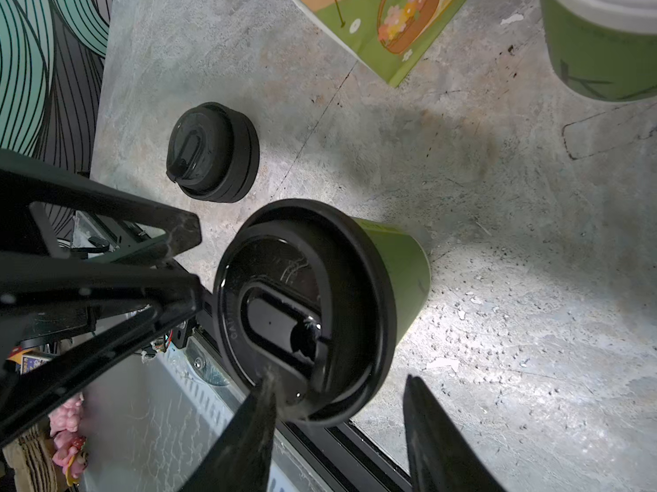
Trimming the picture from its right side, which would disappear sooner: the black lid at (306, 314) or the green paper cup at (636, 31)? The green paper cup.
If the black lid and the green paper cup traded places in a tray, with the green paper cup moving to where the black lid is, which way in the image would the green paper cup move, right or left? Left.
